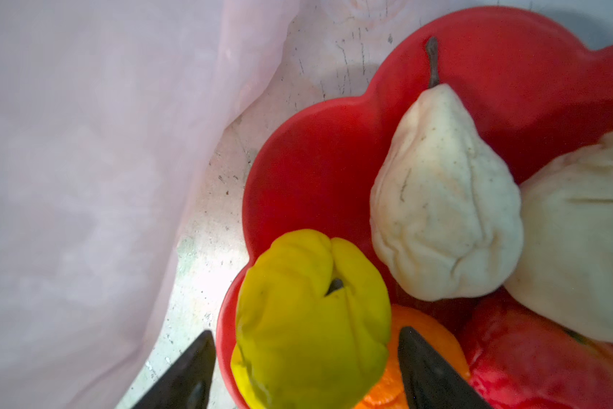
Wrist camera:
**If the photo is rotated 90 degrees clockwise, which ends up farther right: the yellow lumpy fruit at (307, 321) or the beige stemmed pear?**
the beige stemmed pear

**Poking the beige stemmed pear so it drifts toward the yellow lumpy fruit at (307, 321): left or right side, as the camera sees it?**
right

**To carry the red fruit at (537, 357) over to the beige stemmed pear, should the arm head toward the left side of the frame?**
yes

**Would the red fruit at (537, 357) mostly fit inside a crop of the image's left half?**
no

